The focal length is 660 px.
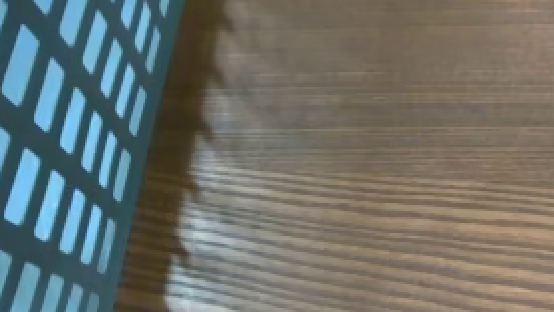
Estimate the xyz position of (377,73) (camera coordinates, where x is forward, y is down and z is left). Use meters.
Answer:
(0.389, -0.049, -0.061)

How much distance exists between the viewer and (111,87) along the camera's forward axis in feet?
1.02

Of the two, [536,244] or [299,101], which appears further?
[299,101]

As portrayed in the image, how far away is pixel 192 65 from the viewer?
0.42m

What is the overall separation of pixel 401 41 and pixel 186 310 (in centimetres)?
20.1

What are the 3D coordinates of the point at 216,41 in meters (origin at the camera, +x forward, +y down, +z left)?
(0.422, -0.073, 0.038)

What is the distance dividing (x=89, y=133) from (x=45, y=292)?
0.07 meters

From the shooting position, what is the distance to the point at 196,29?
42.9 centimetres

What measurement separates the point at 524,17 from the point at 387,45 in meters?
0.08

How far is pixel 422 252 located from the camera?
34.4 cm

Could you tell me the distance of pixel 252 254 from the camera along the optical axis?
36.4 cm

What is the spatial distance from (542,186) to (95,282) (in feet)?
0.77

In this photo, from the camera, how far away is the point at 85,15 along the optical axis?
27.6cm

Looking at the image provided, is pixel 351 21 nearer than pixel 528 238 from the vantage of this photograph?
No

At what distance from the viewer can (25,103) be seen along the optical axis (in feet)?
0.78

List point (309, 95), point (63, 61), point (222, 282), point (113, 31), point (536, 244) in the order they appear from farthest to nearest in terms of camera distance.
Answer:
point (309, 95), point (222, 282), point (536, 244), point (113, 31), point (63, 61)

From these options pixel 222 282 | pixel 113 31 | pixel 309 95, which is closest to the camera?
pixel 113 31

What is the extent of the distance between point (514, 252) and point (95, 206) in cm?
21.1

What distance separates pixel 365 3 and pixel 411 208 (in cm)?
13.8

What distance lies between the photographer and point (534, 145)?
1.154 ft

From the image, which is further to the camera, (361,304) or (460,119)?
(460,119)

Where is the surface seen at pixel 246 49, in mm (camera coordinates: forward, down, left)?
(415, -67, 18)

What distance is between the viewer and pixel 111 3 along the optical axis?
11.77 inches
